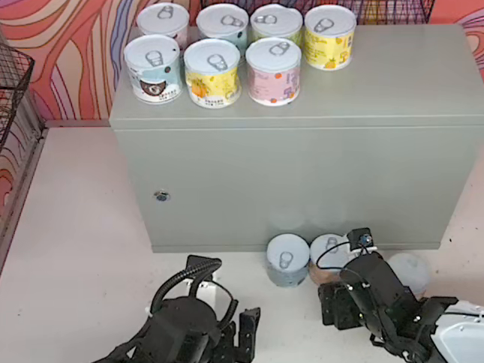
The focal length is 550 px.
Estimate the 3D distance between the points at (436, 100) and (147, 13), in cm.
43.7
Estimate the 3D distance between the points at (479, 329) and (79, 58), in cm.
92.5
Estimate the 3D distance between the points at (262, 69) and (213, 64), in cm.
6.5
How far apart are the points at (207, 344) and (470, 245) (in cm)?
61.5
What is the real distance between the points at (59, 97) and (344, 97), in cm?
72.5
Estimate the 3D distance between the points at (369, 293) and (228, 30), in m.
0.412
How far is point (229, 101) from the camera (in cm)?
76.2
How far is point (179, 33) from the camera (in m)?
0.781
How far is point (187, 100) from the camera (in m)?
0.770
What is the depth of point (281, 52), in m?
0.753
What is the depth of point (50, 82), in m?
1.183
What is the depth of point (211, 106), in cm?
76.0
